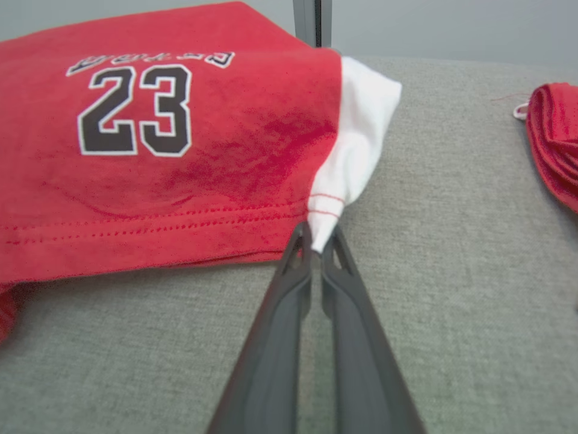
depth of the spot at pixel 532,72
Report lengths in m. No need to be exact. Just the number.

0.22

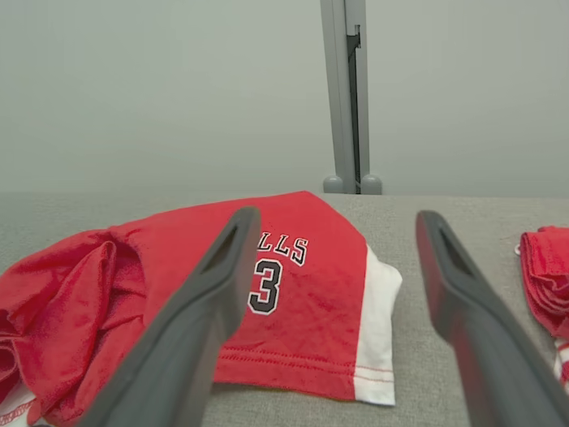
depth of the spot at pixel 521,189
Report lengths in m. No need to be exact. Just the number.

0.63

